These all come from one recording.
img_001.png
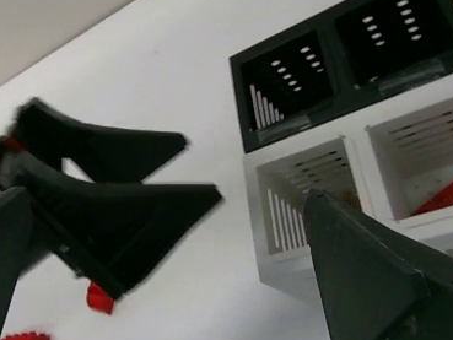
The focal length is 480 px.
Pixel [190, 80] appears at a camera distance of 662 millimeters.
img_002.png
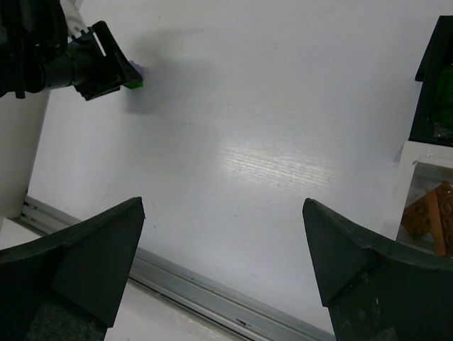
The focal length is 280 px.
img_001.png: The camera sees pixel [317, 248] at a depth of 142 millimeters.
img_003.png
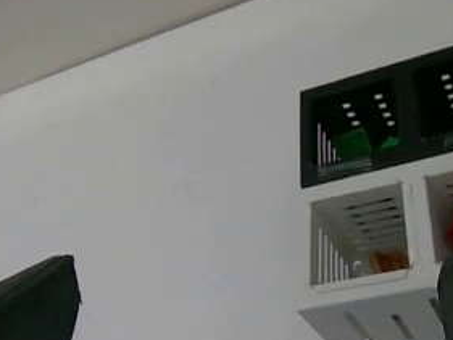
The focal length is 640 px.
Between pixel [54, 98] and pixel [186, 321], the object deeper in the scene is pixel [54, 98].
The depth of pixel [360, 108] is 561 millimeters.
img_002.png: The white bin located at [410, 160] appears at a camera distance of 227 millimeters.
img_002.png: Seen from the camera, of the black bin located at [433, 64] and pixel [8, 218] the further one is pixel [8, 218].
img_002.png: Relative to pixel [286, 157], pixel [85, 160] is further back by 196 millimeters.
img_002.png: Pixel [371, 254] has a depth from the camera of 77 millimeters.
